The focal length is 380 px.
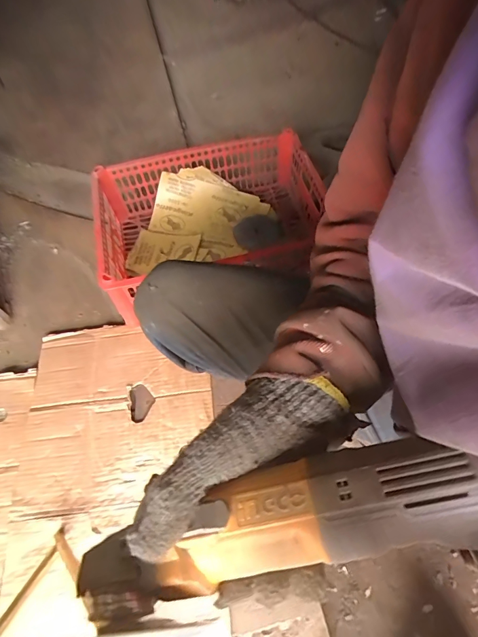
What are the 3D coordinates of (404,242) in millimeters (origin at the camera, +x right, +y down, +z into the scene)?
(74, -34, 170)

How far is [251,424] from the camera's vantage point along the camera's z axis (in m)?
0.252

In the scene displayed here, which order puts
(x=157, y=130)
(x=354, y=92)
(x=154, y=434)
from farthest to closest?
(x=354, y=92) > (x=157, y=130) > (x=154, y=434)

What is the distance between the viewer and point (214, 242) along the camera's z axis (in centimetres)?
83.0

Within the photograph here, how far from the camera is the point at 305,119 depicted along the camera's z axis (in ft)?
4.445

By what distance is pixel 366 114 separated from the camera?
0.897 ft

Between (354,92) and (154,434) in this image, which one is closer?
(154,434)

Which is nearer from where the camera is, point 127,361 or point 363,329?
point 363,329

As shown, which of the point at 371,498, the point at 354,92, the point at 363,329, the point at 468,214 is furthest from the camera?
the point at 354,92

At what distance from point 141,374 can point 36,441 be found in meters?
0.203

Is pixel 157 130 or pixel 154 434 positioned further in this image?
pixel 157 130

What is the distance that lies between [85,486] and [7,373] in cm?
26.3

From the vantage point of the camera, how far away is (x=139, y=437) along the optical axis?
64.5 centimetres

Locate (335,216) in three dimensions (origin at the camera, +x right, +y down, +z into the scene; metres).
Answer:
(0.094, -0.099, 0.365)

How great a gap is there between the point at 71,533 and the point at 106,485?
0.080 m

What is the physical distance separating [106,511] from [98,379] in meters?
0.222

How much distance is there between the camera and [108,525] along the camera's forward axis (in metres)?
0.585

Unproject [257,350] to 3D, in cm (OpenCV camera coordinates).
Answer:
(2.3, 4.0, 46.4)

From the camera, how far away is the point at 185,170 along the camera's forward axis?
828mm

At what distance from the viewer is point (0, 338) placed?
0.744 m

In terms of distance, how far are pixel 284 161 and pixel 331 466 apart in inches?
30.06

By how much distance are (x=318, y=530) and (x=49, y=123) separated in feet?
3.647

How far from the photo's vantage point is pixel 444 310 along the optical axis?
18.8 centimetres
